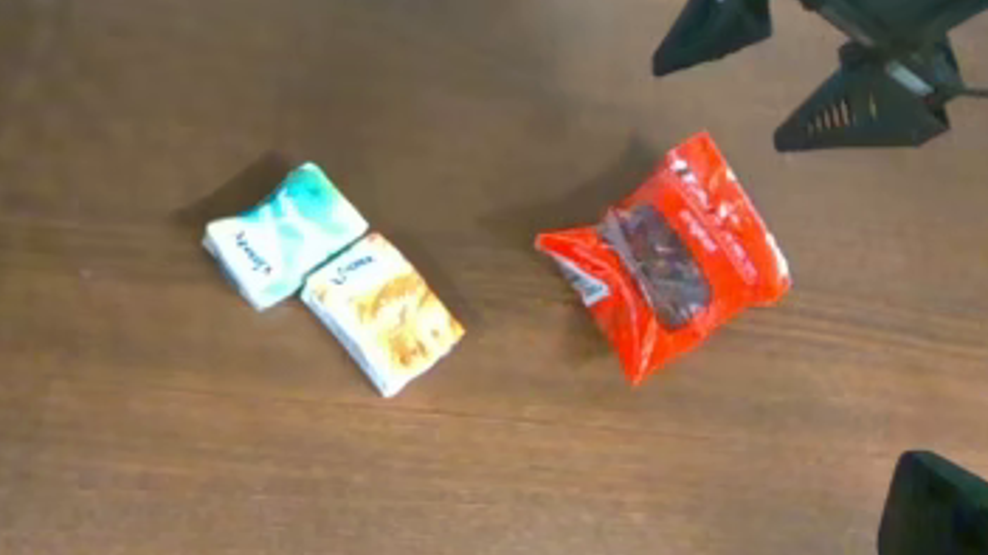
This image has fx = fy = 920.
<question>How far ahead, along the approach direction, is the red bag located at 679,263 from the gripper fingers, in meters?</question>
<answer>0.380</answer>
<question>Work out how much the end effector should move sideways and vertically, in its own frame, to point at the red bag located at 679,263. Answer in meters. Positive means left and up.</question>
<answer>-0.135, -0.199</answer>
